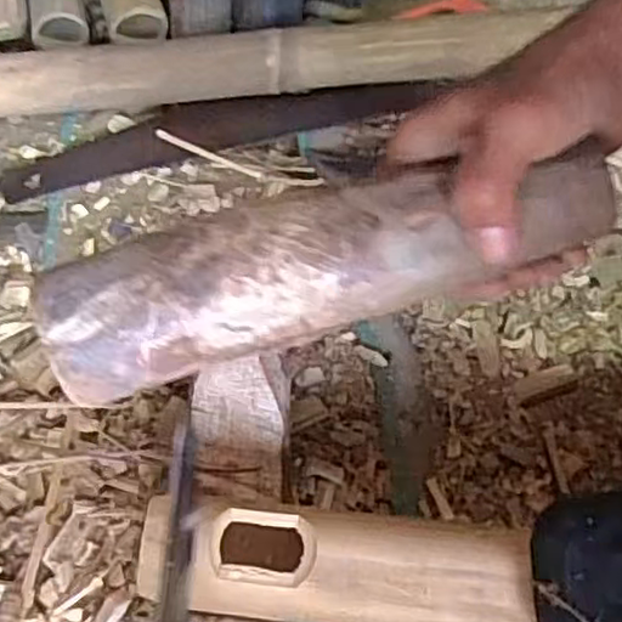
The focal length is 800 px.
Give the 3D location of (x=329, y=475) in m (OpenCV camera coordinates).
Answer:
(0.012, 0.116, 0.576)

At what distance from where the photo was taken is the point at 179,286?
12.89 inches

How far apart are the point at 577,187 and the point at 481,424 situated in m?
0.29

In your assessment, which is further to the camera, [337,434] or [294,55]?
[294,55]

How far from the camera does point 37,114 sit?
0.71m

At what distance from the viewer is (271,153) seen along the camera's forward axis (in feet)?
2.31

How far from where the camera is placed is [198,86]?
69.9 centimetres

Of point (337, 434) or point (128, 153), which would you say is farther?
point (128, 153)

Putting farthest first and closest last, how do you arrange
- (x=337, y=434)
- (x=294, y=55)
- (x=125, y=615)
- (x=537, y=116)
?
(x=294, y=55) → (x=337, y=434) → (x=125, y=615) → (x=537, y=116)

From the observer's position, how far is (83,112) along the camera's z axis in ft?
2.34

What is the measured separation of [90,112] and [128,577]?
1.353 feet

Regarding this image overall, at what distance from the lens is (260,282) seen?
33.2 centimetres

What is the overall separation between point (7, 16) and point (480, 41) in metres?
0.44

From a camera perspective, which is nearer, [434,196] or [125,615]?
[434,196]

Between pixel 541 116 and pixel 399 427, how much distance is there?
305 mm

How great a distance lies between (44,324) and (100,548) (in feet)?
0.89

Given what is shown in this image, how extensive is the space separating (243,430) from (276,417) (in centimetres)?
2.4

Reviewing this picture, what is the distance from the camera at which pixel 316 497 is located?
569 millimetres

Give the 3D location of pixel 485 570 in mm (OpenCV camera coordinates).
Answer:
(93, 140, 452)

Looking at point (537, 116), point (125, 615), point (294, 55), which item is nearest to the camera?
point (537, 116)

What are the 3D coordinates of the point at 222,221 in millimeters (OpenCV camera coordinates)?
(-39, -39, 343)

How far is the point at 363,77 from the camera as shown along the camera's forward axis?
0.70 metres

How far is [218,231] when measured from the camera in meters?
0.34
